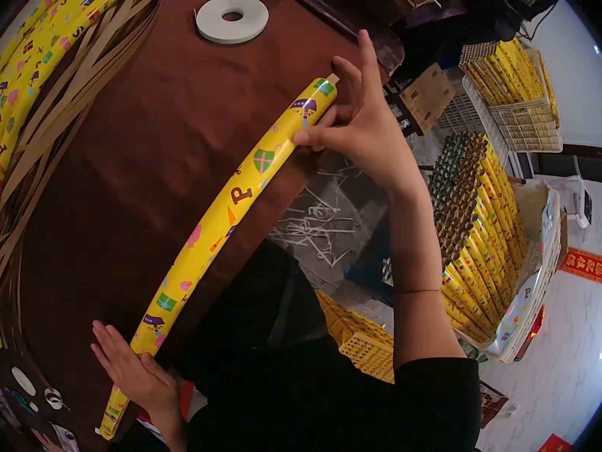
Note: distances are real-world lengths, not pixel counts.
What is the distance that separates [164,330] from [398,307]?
1.028ft

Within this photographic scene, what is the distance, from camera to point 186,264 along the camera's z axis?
18.7 centimetres

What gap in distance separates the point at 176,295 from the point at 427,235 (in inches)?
10.67

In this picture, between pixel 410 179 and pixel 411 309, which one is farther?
pixel 411 309

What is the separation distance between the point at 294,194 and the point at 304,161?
36 millimetres

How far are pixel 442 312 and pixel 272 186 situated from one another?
274 millimetres

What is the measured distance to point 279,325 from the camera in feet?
1.179

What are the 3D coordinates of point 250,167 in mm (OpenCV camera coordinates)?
(-44, -51, 193)

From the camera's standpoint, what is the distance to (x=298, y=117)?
196 mm

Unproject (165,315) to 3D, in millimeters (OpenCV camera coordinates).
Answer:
(-135, 89, 189)

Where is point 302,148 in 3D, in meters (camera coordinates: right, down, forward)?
(0.002, -0.077, 0.224)

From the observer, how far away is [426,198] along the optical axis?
0.212 metres

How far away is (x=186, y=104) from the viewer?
19.3 centimetres

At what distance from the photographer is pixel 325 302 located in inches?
41.51

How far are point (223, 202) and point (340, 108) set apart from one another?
6.01 inches

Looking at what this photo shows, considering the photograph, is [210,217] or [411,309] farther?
[411,309]

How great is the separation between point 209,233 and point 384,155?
16.4cm

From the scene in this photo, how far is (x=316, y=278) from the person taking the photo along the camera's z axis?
3.746ft

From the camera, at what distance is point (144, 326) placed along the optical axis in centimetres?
18.3

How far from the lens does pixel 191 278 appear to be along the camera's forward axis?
0.193 m
